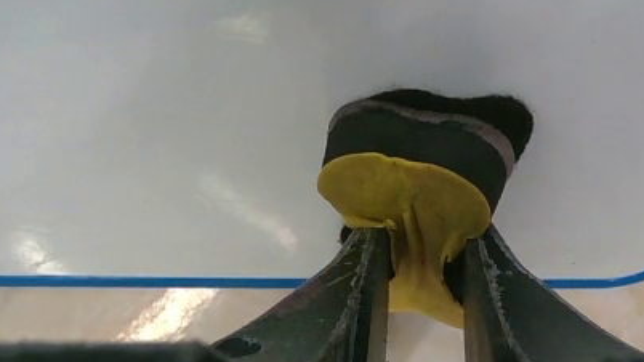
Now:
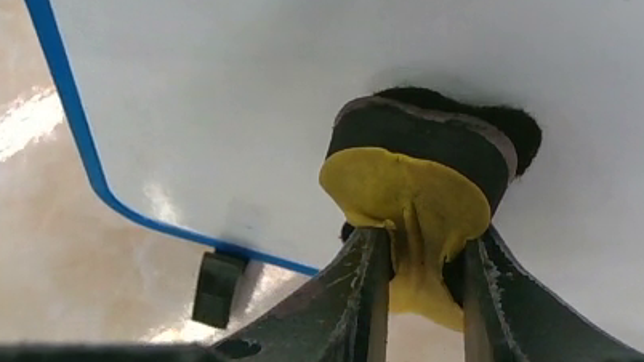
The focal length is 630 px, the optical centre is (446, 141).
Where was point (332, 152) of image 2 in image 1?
moved
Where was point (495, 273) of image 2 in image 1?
on the gripper
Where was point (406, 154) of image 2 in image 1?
moved
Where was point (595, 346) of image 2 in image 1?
on the gripper
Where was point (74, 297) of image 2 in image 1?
out of view
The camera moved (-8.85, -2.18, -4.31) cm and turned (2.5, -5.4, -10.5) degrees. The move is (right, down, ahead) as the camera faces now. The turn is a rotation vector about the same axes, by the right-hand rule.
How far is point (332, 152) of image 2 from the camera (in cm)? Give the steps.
In image 1: it moved, so can't triangulate
Estimated depth ≈ 12.2 cm
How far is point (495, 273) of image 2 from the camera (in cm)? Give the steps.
In image 1: it moves with the camera, so can't triangulate
Estimated depth ≈ 10.6 cm
